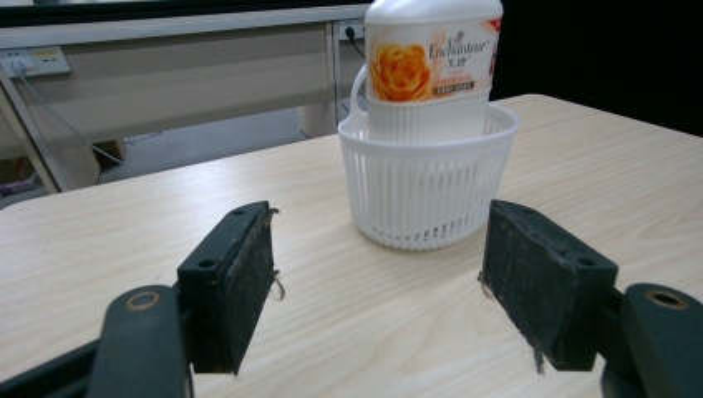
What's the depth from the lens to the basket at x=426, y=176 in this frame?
25.3 centimeters.

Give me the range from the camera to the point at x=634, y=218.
33.9 centimeters.

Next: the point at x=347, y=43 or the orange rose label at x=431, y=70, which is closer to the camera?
The orange rose label at x=431, y=70.

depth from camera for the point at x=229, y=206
37.1 centimeters.

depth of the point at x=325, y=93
176.0 centimeters.

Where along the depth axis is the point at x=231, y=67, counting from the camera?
150.6 centimeters.

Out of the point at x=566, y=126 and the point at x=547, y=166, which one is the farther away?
The point at x=566, y=126.

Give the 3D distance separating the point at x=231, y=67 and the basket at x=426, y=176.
147.4 centimeters.

